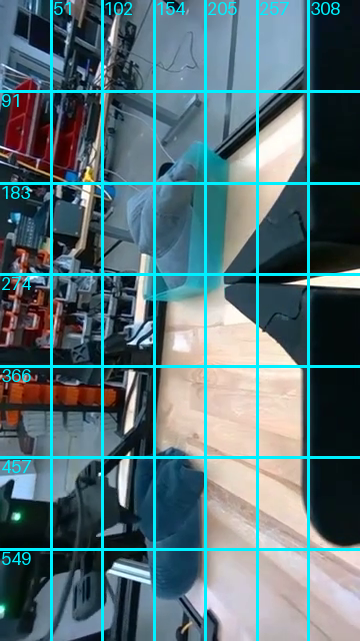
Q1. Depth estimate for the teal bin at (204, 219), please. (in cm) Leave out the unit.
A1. 52.5

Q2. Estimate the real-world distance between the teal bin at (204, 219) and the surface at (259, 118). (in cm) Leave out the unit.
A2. 16.7

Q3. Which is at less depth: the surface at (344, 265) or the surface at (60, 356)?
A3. surface at (344, 265)

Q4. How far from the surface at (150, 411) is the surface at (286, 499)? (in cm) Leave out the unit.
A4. 35.8

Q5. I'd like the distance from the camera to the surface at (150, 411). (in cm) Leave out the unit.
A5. 66.9

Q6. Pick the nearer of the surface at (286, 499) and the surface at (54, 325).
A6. surface at (286, 499)

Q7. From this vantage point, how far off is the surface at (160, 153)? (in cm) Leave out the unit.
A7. 311.2

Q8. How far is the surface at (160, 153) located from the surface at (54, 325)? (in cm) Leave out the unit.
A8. 201.3

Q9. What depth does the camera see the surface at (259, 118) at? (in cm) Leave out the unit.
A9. 47.9

